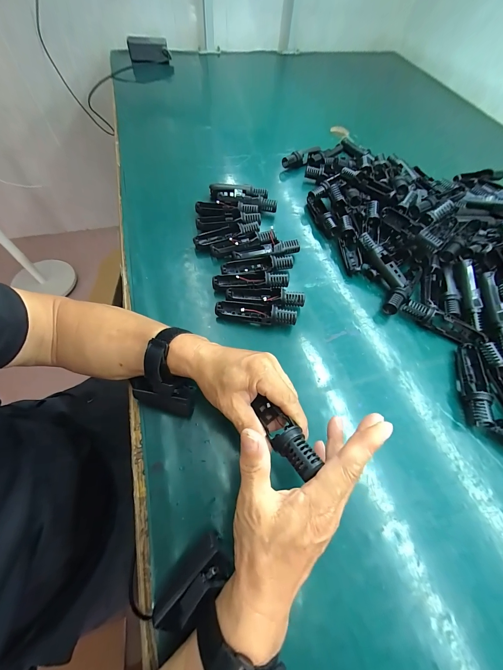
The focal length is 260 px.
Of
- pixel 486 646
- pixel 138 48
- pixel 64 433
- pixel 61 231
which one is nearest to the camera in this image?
pixel 486 646

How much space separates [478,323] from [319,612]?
1.418 ft

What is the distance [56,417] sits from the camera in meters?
0.43

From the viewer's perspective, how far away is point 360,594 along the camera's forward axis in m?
0.25

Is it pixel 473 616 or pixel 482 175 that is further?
pixel 482 175

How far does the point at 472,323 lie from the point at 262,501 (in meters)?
0.42

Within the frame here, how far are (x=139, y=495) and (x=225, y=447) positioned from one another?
0.10 metres

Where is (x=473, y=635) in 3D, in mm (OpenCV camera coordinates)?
(208, 281, 242)

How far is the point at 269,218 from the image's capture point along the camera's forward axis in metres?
0.54

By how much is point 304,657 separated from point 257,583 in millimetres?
128

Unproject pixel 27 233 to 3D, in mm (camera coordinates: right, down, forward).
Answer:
(-1259, -569, 1453)

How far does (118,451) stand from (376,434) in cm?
44.3

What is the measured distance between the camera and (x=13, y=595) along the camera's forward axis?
0.825 feet

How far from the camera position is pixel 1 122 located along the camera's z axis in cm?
110.3

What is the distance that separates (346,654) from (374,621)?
0.04m

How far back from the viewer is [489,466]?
0.32 metres

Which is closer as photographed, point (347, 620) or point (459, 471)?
point (347, 620)

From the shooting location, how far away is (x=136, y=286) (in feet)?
1.41

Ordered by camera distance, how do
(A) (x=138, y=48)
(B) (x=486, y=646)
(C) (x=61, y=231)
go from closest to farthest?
(B) (x=486, y=646), (A) (x=138, y=48), (C) (x=61, y=231)

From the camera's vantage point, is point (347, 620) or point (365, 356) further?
point (365, 356)

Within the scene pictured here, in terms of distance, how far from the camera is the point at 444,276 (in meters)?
0.45

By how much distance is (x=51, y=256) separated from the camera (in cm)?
158.8

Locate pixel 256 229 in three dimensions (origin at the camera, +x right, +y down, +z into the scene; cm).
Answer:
(0.9, -19.4, 47.6)
